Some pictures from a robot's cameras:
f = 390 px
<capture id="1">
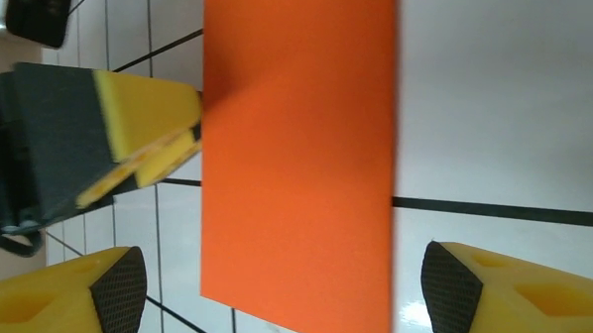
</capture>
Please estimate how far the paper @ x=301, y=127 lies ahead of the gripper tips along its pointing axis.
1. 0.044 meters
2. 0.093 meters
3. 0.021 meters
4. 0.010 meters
2
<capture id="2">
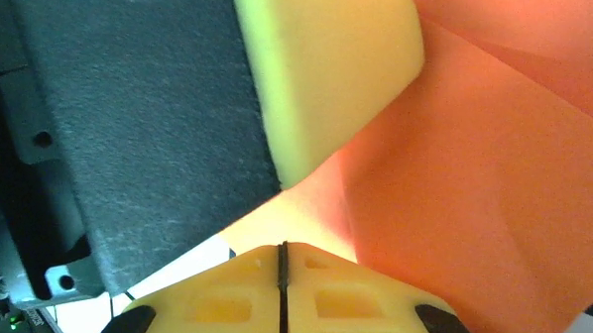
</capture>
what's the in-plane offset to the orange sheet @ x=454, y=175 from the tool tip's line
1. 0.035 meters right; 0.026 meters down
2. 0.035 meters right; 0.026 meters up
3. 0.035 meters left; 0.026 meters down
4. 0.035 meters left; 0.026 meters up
2
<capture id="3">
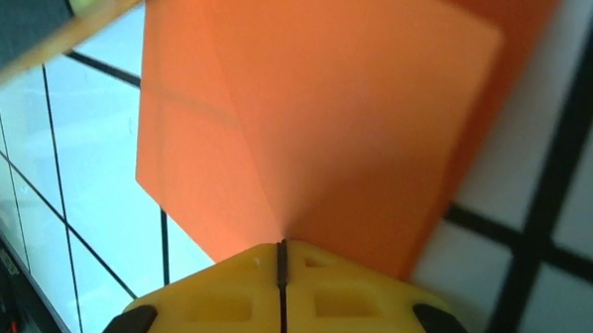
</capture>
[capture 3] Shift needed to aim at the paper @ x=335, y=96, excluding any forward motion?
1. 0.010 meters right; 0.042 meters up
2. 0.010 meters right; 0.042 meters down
1
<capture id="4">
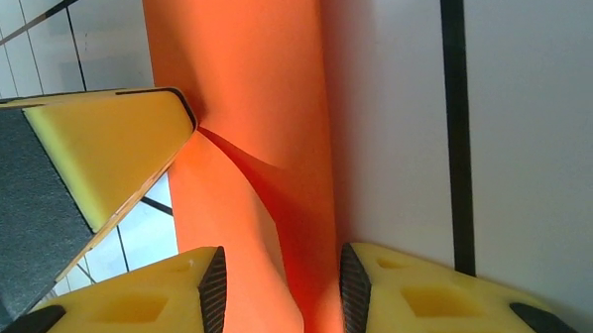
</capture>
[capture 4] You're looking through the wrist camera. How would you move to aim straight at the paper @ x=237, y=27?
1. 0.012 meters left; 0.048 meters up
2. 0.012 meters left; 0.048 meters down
1
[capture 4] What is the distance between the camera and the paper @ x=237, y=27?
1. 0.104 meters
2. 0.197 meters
1
